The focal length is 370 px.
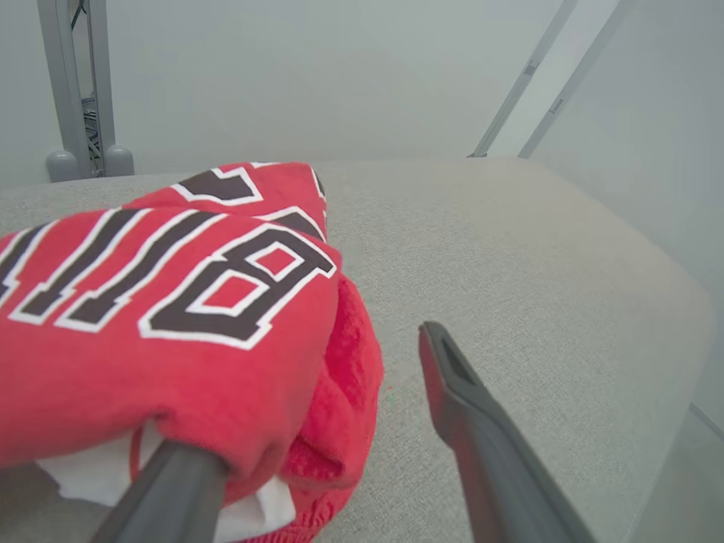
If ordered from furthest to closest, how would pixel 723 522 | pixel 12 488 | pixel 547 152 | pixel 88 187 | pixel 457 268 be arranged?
pixel 547 152 → pixel 723 522 → pixel 457 268 → pixel 88 187 → pixel 12 488

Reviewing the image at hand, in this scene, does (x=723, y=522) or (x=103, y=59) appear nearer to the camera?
(x=103, y=59)

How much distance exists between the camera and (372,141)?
2.735ft

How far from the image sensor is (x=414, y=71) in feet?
2.444

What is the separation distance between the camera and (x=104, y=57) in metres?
0.434

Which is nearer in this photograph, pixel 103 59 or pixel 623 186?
pixel 103 59

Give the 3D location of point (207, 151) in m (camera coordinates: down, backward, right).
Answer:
(-0.207, -0.620, -0.264)

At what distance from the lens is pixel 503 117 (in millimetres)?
1008

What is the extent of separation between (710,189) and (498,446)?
837 mm

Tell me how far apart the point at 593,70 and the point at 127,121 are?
2.926 feet

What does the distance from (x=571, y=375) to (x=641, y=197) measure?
614mm

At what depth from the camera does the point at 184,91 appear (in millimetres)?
522

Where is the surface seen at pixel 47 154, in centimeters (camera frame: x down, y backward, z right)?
(-16.2, -47.9, -43.6)

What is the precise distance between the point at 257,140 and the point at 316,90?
0.450 ft

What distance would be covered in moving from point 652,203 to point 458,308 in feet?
2.145

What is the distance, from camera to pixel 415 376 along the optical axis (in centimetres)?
24.6

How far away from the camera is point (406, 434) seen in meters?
0.213

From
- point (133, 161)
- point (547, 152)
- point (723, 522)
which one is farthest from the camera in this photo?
point (547, 152)

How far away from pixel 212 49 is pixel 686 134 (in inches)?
31.33

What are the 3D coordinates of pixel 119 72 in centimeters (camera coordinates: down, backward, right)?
(-25.9, -45.5, -31.5)

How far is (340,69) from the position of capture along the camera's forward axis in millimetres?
643

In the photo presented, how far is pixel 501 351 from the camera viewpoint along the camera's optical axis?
0.303 m

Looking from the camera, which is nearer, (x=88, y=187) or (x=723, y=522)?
(x=88, y=187)
